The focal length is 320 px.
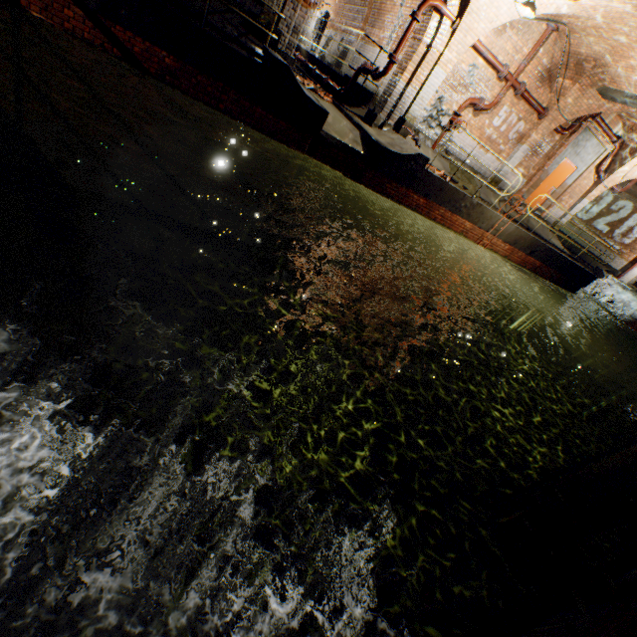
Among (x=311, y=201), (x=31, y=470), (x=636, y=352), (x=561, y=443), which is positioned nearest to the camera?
(x=31, y=470)

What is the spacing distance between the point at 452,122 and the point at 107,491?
13333 millimetres

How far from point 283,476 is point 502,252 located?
1200cm

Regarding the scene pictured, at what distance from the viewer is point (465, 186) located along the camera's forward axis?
1138 centimetres

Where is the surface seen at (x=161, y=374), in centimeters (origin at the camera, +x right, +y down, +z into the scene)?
(-323, 116, 656)

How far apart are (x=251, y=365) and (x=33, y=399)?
4086 millimetres

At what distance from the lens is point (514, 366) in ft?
52.4

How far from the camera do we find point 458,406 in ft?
37.3

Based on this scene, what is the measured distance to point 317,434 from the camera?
7547 mm

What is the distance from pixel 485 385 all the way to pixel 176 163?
45.2 feet

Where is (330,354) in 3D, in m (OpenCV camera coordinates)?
(0.38, 1.11, 9.77)

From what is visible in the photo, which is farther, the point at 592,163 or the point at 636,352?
the point at 636,352

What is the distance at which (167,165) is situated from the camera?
7844 millimetres

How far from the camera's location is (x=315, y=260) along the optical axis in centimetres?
1098

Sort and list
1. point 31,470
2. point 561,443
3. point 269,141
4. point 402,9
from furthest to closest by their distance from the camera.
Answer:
point 561,443
point 402,9
point 269,141
point 31,470

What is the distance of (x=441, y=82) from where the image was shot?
9.81m

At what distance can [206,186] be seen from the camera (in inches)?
331

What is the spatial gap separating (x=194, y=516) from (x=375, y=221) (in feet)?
30.0

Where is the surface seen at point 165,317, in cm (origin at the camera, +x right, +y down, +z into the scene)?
(-362, -4, 755)

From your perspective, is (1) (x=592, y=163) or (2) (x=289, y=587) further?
(1) (x=592, y=163)

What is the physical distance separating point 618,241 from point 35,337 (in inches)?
1166

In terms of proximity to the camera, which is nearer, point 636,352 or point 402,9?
point 402,9

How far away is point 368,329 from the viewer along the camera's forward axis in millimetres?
11422
